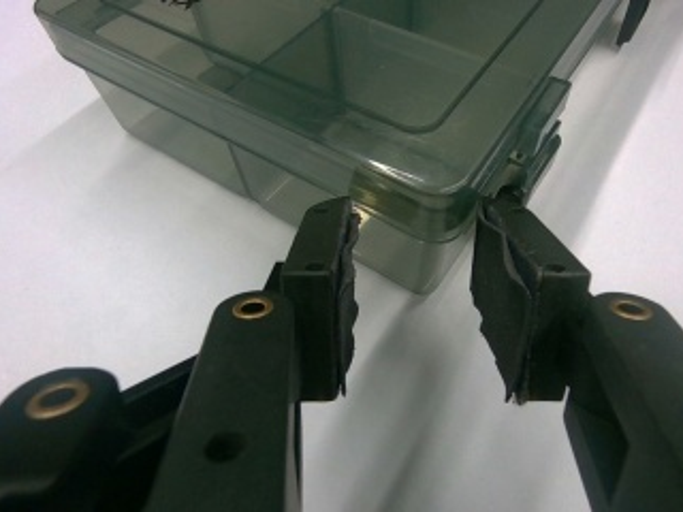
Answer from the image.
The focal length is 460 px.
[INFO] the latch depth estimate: 105 millimetres
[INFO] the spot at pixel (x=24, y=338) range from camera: 131 millimetres
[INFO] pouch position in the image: pouch not found
